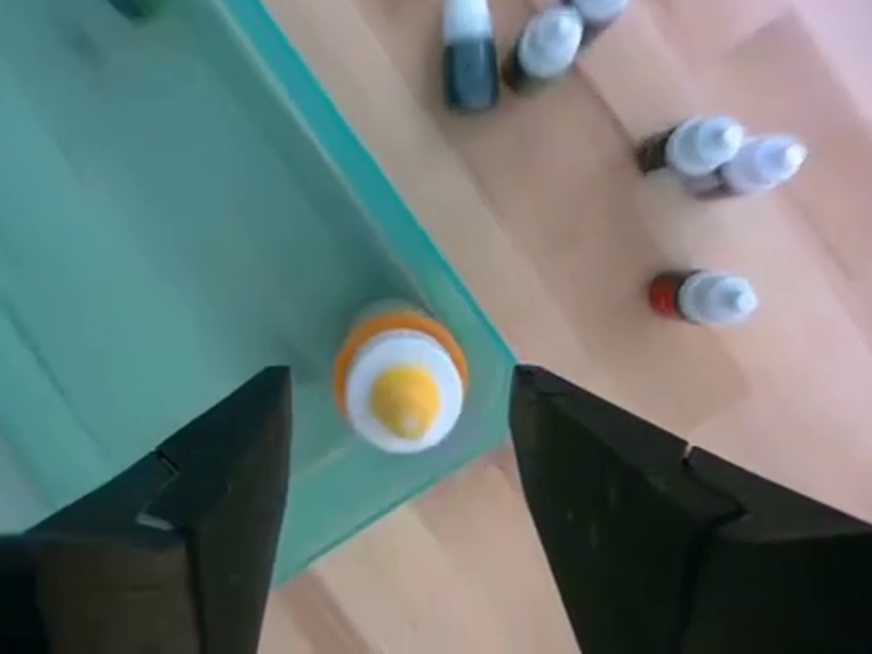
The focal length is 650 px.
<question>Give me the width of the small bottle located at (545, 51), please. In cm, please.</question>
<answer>2.0 cm</answer>
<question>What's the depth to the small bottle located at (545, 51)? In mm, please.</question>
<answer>203 mm</answer>
